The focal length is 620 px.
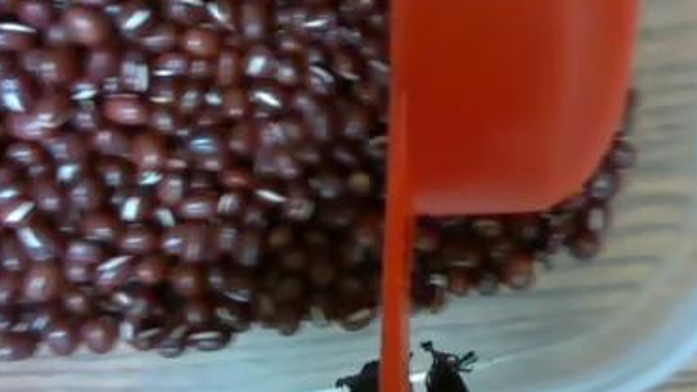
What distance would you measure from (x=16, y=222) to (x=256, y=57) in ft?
0.173

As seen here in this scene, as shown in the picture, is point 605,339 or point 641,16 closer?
point 641,16

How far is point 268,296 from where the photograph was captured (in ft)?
0.404

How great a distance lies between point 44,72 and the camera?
0.114 m

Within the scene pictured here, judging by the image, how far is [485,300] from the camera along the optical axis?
0.175 metres

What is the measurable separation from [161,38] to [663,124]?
12.5 centimetres

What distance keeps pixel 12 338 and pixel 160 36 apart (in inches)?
2.47

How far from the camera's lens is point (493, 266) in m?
0.123

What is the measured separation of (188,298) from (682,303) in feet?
0.461

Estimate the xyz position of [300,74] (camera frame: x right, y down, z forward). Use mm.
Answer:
(-9, -23, 116)

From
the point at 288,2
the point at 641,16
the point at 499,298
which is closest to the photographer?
the point at 288,2

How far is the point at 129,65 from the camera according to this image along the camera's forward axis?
11.6 centimetres

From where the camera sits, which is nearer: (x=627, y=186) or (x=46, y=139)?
(x=46, y=139)

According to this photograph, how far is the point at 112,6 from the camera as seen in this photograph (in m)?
0.115

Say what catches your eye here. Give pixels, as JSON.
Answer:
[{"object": "red scoop", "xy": [516, 23]}]

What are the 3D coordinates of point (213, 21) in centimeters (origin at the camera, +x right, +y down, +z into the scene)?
(-2.4, -3.2, 11.5)

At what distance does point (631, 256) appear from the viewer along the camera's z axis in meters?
0.169

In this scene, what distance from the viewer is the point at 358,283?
0.122m
